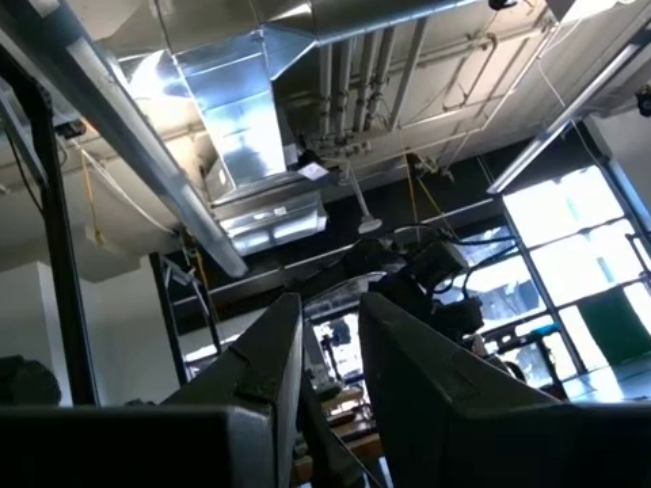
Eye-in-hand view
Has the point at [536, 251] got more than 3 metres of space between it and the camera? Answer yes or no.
Yes.

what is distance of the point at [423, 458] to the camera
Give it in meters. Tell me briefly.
I'd say 0.07 metres.

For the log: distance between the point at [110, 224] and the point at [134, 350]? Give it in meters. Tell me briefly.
Roughly 1.07 metres in a straight line.

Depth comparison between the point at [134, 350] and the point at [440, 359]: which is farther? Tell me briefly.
The point at [134, 350], by depth.

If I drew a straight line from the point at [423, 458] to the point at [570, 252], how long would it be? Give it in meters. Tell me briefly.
5.01 metres

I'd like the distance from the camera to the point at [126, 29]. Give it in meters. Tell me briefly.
1.82 metres or so.

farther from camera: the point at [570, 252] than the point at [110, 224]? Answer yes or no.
Yes.

